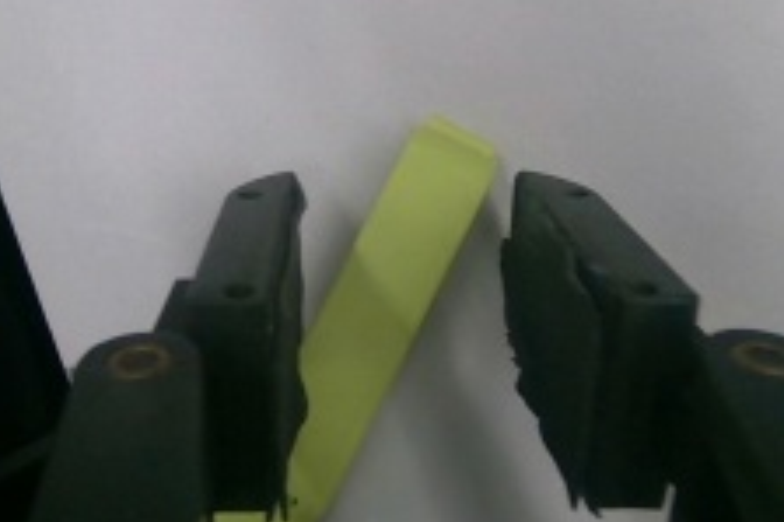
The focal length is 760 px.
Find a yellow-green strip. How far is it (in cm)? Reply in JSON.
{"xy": [358, 341], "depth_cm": 10.1}
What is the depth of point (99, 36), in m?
0.123
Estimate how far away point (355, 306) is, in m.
0.102
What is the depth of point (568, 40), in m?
0.116
